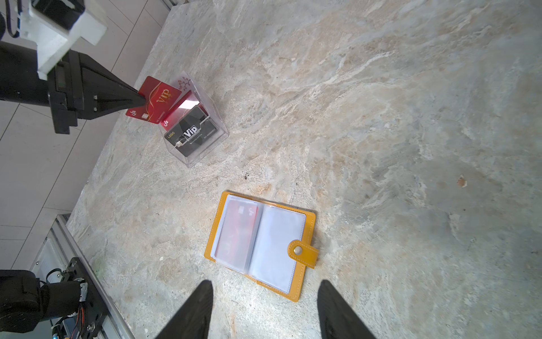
Q1. Of pixel 334,68 and pixel 397,249, which one is farther from the camera?
A1. pixel 334,68

Q2. Looking at this photo, what's the depth of pixel 400,84 (mm)?
A2. 245

Q3. I'd like the distance from the camera to the red card at 157,101. I need it in mm.
A3. 310

Q4. Estimate how far from the lens pixel 247,108 is. I need it in mm.
A4. 353

Q5. What distance is pixel 160,242 from the camera at (mm)?
A5. 367

